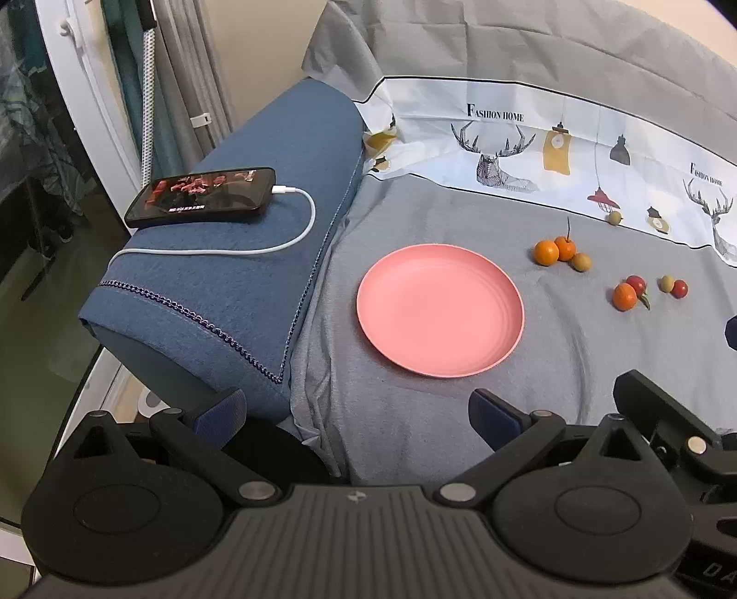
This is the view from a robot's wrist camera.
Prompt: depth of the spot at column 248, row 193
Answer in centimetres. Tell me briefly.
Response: 31.2 cm or so.

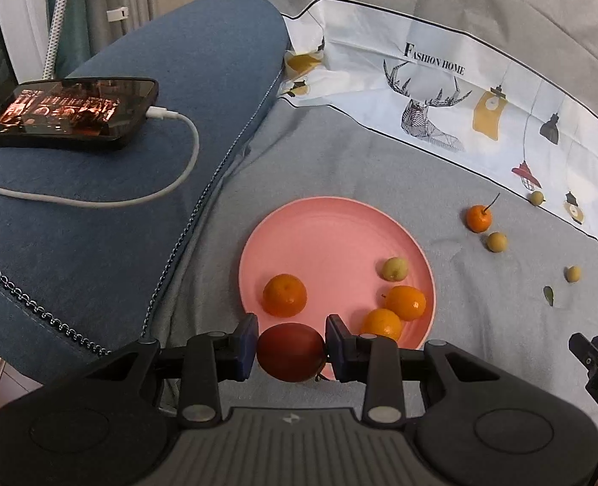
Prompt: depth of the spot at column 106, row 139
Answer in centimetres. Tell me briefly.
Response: 17.2 cm or so.

